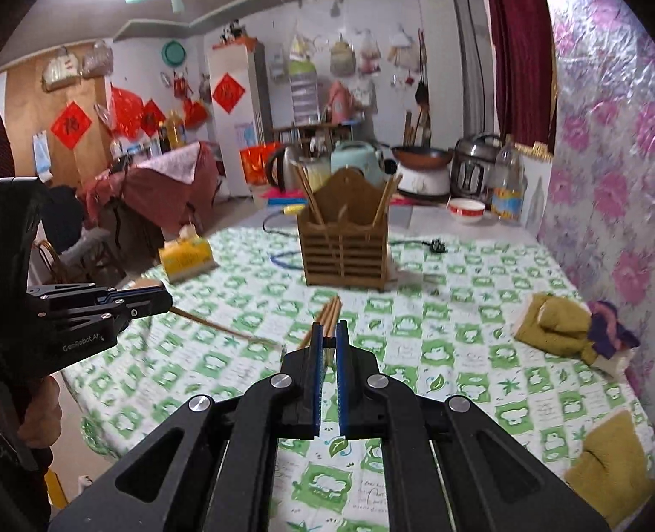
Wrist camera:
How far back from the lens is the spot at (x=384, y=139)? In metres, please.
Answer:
2.312 m
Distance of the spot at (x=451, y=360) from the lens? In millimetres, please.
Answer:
286 mm
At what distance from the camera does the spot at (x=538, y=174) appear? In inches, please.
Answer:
26.0 in
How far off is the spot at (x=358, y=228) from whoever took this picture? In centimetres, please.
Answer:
40.6 cm
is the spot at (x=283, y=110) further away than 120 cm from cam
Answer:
yep
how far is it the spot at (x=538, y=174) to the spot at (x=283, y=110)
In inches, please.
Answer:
98.0 in
